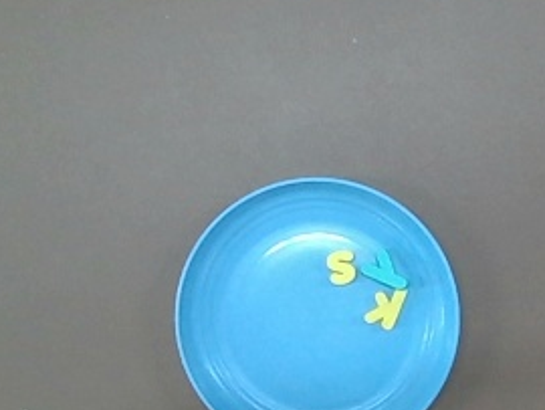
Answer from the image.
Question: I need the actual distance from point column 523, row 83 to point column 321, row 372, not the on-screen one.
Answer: The distance from point column 523, row 83 to point column 321, row 372 is 25.0 cm.

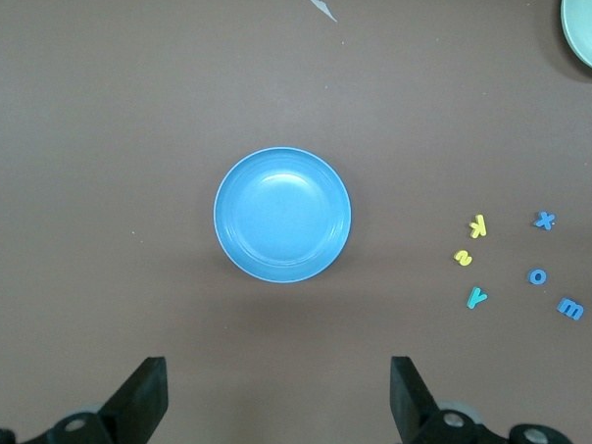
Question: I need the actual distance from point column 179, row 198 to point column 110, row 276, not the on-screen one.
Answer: The distance from point column 179, row 198 to point column 110, row 276 is 16.5 cm.

